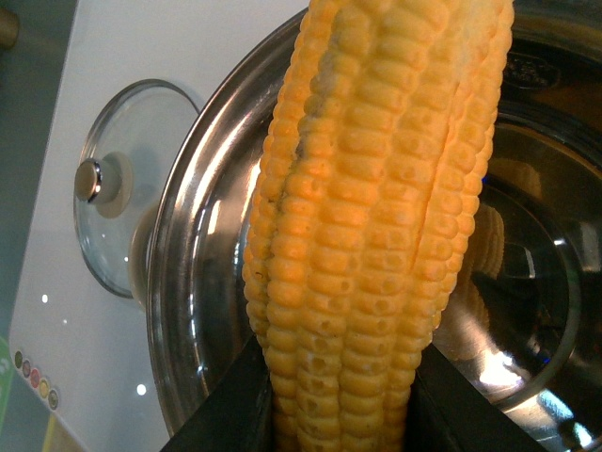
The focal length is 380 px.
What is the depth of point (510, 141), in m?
0.17
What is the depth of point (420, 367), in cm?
7.1
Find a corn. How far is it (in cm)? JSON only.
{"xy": [377, 146], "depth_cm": 6.3}
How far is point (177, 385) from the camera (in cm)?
18.5
